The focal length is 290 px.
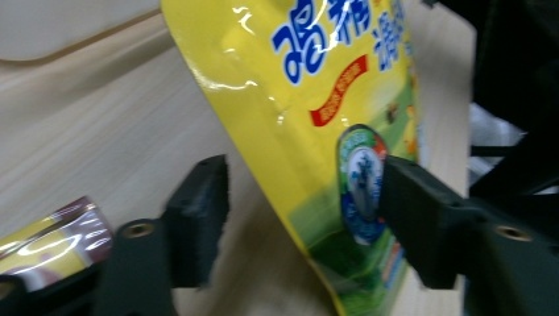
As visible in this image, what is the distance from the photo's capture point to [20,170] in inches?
4.85

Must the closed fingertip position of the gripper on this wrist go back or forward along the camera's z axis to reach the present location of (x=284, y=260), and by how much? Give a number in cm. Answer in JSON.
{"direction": "forward", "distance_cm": 3.0}

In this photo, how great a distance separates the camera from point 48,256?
91 mm

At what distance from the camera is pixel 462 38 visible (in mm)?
388

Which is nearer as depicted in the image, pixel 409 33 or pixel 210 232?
pixel 210 232

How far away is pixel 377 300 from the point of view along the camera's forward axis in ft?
0.389

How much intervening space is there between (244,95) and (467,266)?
2.77 inches

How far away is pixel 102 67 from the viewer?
0.165 m

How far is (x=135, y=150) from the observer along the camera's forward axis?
0.479ft

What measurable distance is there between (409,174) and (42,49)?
0.178 m

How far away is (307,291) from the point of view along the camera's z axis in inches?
5.49

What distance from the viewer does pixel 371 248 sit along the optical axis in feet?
0.366

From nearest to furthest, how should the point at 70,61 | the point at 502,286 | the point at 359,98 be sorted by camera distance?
the point at 502,286 < the point at 359,98 < the point at 70,61

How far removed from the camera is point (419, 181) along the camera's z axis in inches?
3.01

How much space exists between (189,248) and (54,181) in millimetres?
95

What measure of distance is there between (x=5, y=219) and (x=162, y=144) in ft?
0.226

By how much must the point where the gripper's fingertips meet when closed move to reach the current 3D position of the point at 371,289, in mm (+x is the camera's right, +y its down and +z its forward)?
(27, 45, 0)

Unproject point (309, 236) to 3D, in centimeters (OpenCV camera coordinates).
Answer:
(1.0, 2.7, 9.8)

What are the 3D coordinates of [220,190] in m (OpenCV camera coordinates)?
(-0.019, 0.010, 0.091)

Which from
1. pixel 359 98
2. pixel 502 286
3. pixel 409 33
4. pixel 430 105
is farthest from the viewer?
pixel 409 33

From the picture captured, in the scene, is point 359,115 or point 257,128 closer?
point 257,128

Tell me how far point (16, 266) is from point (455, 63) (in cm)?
40.9

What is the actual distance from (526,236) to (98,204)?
150mm

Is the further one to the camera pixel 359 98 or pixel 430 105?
pixel 430 105

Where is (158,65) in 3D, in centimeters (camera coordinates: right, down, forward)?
(-7.7, -5.9, 18.1)

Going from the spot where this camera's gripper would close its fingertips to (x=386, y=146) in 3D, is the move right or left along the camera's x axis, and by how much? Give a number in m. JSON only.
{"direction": "right", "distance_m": 0.036}

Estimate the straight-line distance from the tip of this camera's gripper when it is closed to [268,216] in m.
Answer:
0.048
